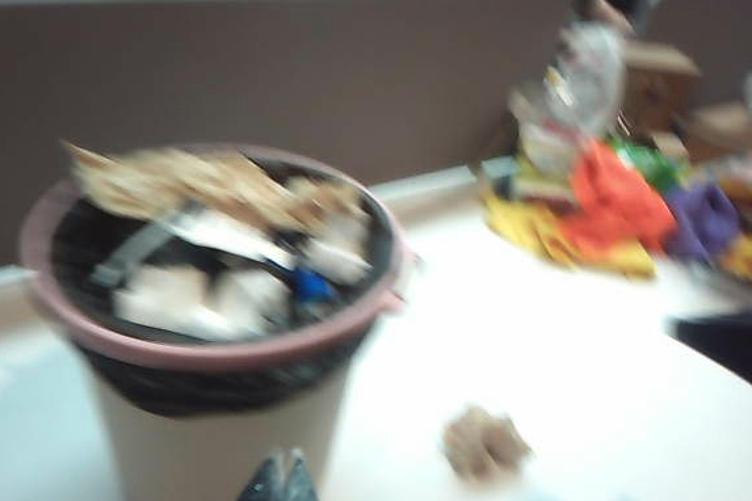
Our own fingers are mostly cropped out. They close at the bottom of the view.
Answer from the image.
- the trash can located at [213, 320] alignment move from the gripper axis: 8cm left and 15cm down
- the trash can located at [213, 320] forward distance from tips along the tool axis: 25cm
